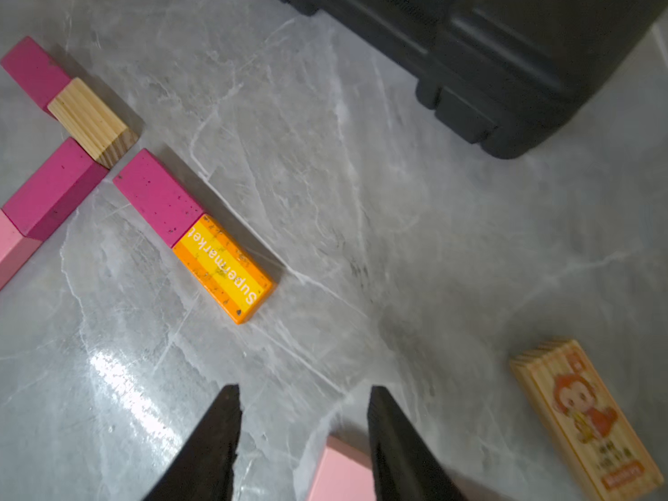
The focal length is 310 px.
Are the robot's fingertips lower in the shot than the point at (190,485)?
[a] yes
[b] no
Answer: b
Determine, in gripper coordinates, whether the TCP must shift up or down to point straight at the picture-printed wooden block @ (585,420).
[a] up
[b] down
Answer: b
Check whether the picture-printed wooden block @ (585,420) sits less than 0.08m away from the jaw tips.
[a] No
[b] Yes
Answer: a
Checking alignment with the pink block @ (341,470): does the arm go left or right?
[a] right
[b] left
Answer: a
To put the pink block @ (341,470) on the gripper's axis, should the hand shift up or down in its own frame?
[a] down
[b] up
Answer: a
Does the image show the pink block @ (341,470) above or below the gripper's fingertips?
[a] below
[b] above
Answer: a
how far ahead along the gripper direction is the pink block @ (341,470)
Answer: 0.019m
